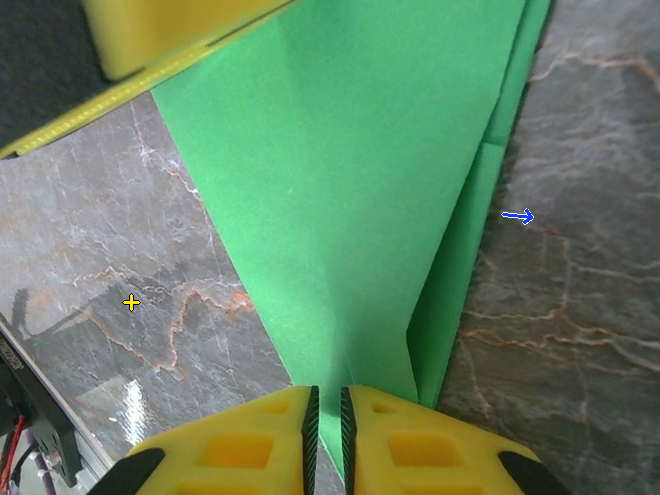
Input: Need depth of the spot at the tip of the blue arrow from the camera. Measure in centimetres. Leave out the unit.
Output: 5.9
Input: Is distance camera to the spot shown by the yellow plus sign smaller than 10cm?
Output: No
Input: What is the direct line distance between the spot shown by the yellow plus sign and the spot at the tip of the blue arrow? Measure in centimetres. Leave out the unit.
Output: 14.6
